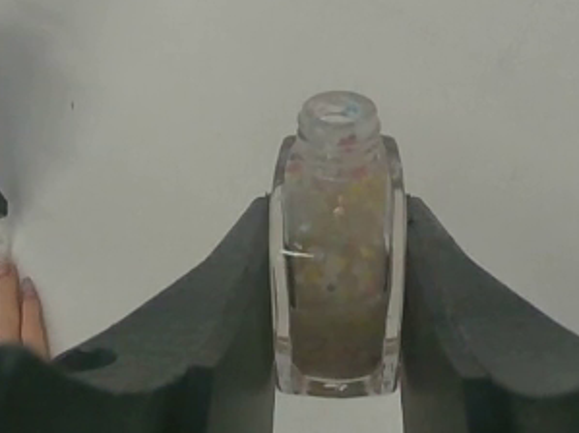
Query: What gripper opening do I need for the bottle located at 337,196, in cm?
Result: 2.0 cm
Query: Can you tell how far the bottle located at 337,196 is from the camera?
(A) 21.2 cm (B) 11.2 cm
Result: (B)
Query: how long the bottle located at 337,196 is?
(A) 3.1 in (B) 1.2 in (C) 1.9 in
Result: (C)
